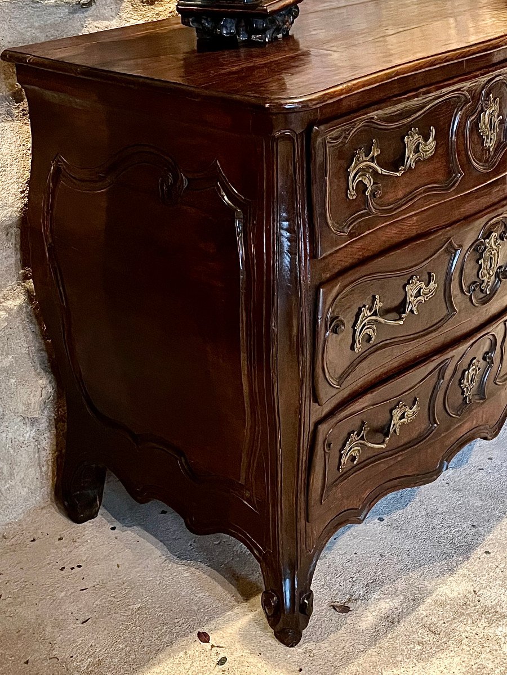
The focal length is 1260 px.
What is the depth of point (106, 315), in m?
2.221
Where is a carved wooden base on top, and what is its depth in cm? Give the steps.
Position in the image: (240, 26)
Endpoints: (183, 25), (293, 22)
Span in the image = sqrt((293 - 183)^2 + (25 - 22)^2) = 110 px
Real span ≈ 18.1 cm
Depth = focal length * real span / span in the image = 1260 * 18.1 / 110 = 207.3 cm
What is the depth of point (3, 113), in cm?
230.8
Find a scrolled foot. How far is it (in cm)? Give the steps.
Position in the image: (83, 493)
Endpoints: (74, 522), (92, 465)
Span in the image = sqrt((92 - 74)^2 + (522 - 465)^2) = 60 px
Real span ≈ 11.9 cm
Depth = focal length * real span / span in the image = 1260 * 11.9 / 60 = 249.9 cm
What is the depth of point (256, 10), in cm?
203.0
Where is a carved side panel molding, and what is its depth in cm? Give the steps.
Position in the image: (166, 196)
Endpoints: (120, 153), (207, 482)
Span in the image = sqrt((207 - 120)^2 + (482 - 153)^2) = 340 px
Real span ≈ 56.4 cm
Depth = focal length * real span / span in the image = 1260 * 56.4 / 340 = 209.0 cm
